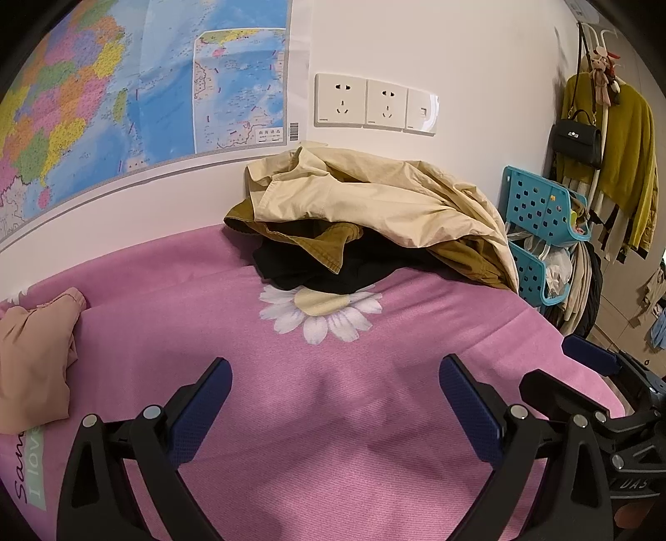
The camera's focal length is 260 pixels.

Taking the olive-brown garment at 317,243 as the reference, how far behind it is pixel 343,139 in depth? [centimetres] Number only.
11.8
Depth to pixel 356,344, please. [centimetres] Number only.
25.7
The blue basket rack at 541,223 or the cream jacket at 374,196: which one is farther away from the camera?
blue basket rack
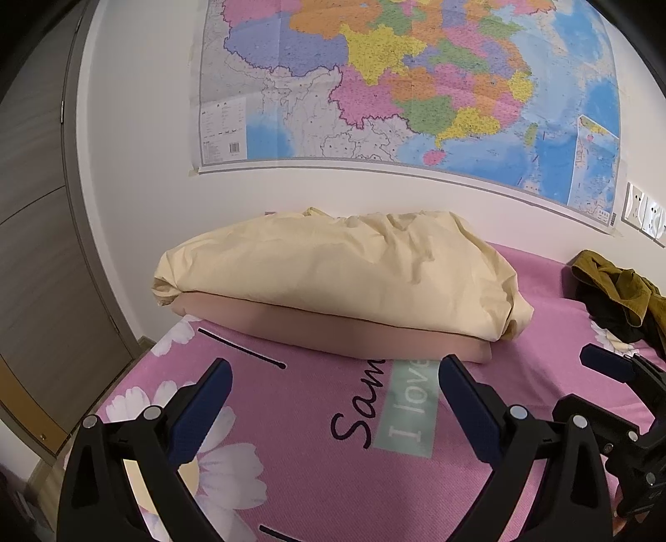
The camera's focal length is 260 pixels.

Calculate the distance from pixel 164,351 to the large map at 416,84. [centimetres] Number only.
50.9
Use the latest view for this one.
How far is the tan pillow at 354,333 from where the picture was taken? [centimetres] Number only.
23.4
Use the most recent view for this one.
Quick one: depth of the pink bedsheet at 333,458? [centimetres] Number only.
15.2
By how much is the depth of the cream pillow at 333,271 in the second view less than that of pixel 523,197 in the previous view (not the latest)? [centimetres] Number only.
29.8
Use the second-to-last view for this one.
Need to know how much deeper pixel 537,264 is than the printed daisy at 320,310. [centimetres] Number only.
22.0
